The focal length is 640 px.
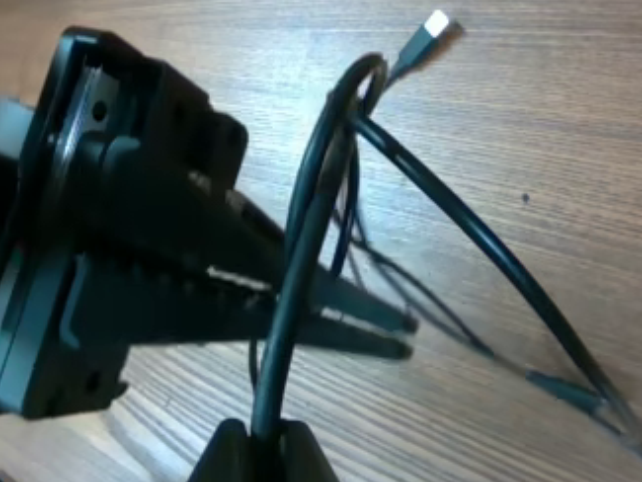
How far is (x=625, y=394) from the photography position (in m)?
0.345

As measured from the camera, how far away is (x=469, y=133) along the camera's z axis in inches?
16.00

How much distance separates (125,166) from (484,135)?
30.1cm

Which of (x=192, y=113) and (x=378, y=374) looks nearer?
(x=192, y=113)

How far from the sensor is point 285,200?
46.8 centimetres

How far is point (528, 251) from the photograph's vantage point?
0.379 meters

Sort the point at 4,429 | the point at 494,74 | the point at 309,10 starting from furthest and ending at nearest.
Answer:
1. the point at 4,429
2. the point at 309,10
3. the point at 494,74

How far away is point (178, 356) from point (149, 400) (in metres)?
0.046

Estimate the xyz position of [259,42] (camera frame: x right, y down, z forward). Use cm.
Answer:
(-4.9, -15.8, 50.2)

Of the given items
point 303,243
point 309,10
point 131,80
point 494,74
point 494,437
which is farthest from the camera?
point 309,10

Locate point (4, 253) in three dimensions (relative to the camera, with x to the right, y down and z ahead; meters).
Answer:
(-0.075, 0.003, 0.146)

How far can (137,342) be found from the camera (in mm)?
145

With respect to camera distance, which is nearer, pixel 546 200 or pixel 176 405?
pixel 546 200

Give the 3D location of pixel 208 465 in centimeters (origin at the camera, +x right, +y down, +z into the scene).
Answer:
(-1.4, 2.7, 7.7)

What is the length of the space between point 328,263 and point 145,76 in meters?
0.277

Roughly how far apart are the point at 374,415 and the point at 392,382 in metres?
0.024

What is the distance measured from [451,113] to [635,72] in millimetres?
104

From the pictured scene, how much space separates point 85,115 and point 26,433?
523 mm

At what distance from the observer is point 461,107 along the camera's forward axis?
1.348 feet

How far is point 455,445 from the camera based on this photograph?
38.4 cm

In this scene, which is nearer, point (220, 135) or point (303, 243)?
point (303, 243)

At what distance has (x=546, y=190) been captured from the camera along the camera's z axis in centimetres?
37.9

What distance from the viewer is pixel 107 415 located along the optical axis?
20.94 inches
